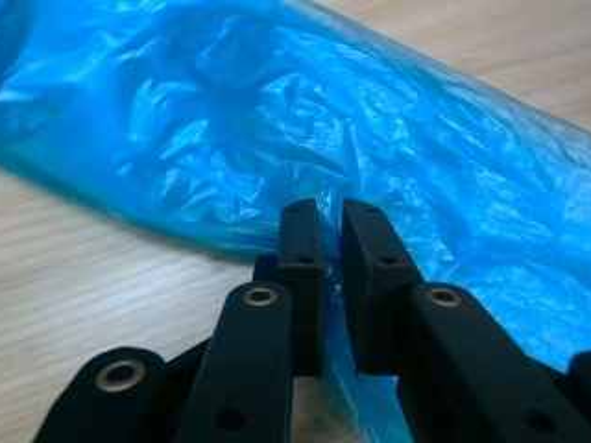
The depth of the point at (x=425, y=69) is 133 millimeters.
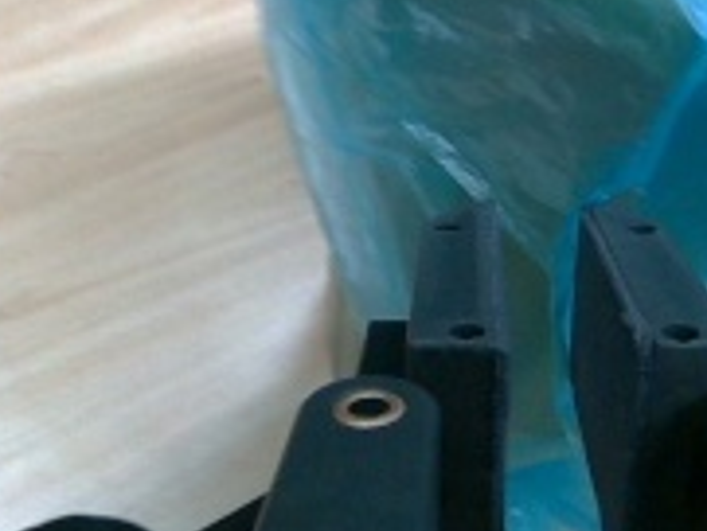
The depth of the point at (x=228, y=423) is 271 millimeters.
